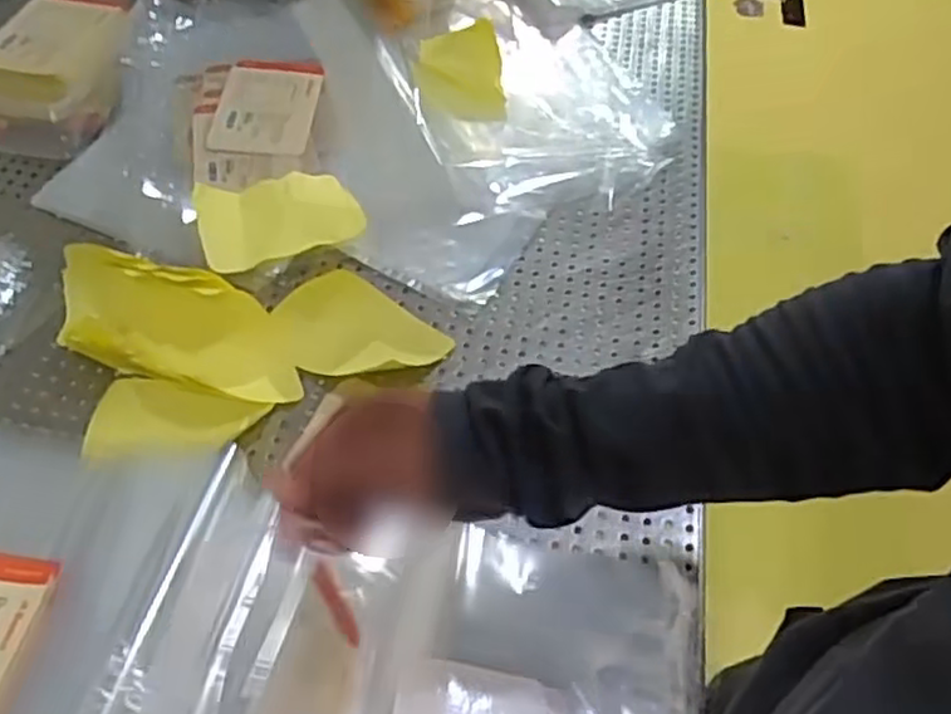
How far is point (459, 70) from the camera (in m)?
0.797
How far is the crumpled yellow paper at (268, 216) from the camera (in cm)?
66.8
